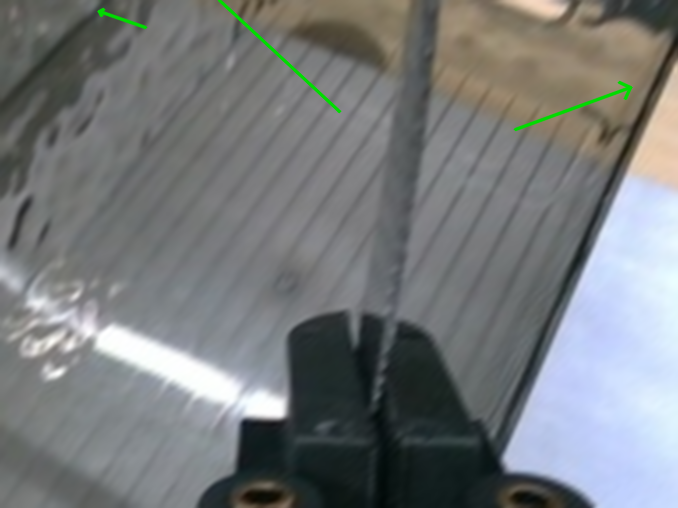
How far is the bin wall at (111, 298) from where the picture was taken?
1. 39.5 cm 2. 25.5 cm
2
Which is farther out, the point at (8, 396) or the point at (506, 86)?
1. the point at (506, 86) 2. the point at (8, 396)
1
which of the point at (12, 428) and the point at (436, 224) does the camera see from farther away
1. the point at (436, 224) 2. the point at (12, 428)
1
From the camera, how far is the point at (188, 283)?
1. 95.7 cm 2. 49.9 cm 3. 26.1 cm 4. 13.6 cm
3
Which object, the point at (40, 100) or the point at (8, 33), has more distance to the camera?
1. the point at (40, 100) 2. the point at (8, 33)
2
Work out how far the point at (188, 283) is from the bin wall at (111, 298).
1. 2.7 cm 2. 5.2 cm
1
